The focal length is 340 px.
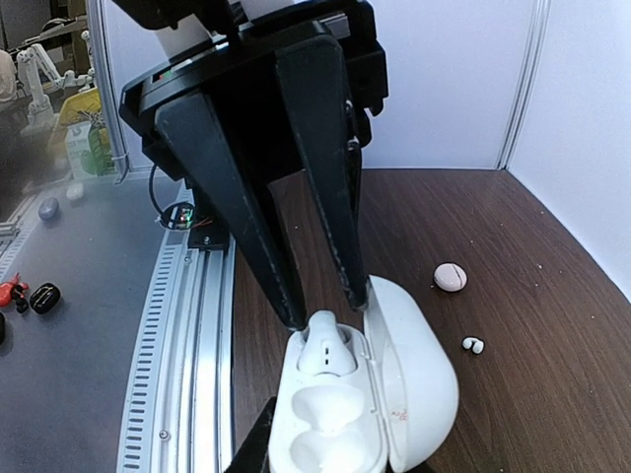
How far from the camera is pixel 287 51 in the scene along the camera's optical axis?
88mm

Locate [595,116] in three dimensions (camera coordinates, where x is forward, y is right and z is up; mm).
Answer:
(518, 594, 253)

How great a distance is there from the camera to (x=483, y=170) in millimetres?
803

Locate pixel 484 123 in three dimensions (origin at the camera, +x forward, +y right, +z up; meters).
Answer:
(0.785, 0.437, 0.295)

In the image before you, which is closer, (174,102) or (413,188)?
(174,102)

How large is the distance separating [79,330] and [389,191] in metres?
0.61

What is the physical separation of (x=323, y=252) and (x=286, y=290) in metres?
0.44

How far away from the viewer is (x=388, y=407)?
0.209 ft

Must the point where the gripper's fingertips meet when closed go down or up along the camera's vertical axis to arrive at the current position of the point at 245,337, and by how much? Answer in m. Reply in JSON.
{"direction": "down", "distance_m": 0.073}

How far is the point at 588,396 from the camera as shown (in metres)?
0.32

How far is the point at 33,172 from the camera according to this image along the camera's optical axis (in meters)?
0.71

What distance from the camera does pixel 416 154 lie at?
0.82 metres

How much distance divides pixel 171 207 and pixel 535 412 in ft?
2.23

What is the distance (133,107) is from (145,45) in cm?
63.5

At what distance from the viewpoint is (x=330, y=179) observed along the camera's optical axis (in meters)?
0.09

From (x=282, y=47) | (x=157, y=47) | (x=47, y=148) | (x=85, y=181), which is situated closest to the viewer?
(x=282, y=47)

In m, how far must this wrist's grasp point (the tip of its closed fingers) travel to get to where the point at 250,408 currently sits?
0.28

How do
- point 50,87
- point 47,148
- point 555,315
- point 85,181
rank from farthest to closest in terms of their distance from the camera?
point 50,87 → point 47,148 → point 85,181 → point 555,315

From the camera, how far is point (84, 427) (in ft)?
0.89

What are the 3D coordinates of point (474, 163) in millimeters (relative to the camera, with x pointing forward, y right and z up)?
(862, 436, 201)

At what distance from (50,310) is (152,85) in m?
0.48

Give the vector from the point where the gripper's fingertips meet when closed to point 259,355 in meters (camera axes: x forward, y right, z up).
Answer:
(0.287, -0.074, -0.090)

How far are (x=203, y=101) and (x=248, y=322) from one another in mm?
363

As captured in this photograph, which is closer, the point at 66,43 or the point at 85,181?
the point at 85,181

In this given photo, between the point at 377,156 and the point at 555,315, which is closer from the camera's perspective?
the point at 555,315

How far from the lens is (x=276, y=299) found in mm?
91

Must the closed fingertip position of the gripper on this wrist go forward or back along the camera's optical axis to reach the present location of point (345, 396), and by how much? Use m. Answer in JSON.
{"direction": "back", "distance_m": 0.021}
